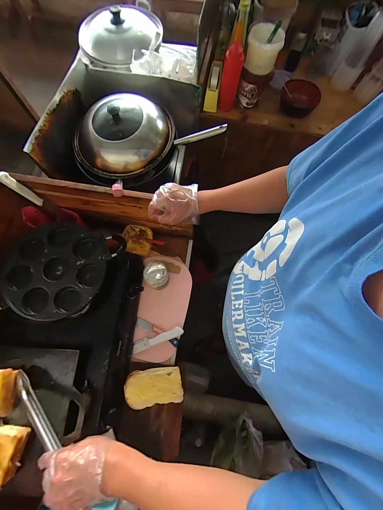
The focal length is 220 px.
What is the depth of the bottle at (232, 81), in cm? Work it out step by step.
Endpoints: (238, 42), (223, 112)
Real span ≈ 26.3 cm
Span in the image = √((238 - 223)² + (112 - 42)²) = 72 px
Depth = focal length · real span / span in the image = 220 · 26.3 / 72 = 80.4 cm
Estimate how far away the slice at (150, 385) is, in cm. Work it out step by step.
Endpoints: (124, 392), (182, 383)
Real span ≈ 16.9 cm
Span in the image = √((182 - 124)² + (392 - 383)²) = 59 px
Depth = focal length · real span / span in the image = 220 · 16.9 / 59 = 63.0 cm
